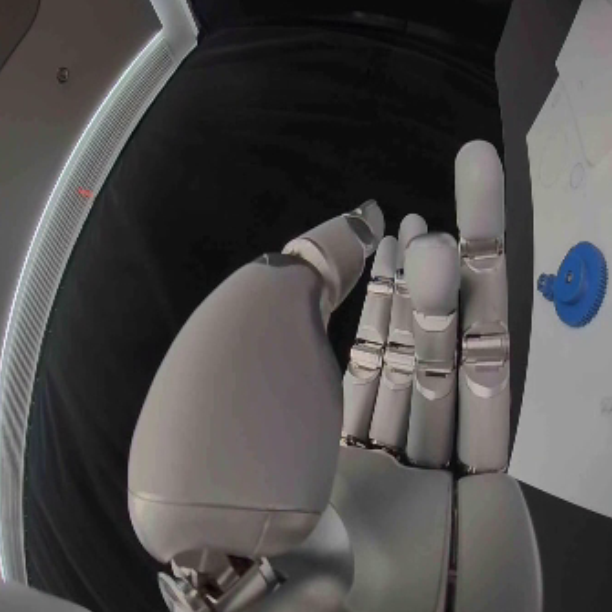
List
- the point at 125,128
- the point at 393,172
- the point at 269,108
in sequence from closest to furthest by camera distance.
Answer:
the point at 393,172, the point at 269,108, the point at 125,128

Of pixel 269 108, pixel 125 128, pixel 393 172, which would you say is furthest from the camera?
pixel 125 128

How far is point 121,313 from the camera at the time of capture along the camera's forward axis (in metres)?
0.73

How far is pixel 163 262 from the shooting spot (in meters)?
0.71

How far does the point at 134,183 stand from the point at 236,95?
0.54 metres

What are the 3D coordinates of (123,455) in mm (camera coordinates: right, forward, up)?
(-574, 604, -374)

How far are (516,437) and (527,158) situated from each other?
0.31 m

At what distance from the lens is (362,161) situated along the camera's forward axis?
56.7cm

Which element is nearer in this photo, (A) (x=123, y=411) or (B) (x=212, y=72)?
(A) (x=123, y=411)

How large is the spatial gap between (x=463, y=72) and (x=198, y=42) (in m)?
1.50

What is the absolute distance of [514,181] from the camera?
29.0 centimetres

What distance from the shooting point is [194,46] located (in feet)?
3.76

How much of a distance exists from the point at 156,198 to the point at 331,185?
670mm

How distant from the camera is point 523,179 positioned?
26.1 centimetres

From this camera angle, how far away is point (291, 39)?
804 millimetres

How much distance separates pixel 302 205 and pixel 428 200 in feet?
1.02

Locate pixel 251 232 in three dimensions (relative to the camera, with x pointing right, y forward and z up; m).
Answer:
(-0.142, 0.620, 0.150)

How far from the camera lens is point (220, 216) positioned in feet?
2.19

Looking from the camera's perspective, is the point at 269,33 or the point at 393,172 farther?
the point at 269,33

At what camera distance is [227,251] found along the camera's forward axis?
0.63 m

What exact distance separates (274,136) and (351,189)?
29.8 cm

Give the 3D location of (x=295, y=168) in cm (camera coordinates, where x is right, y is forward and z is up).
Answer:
(-3.1, 62.3, 29.2)

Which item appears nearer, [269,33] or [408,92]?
[408,92]
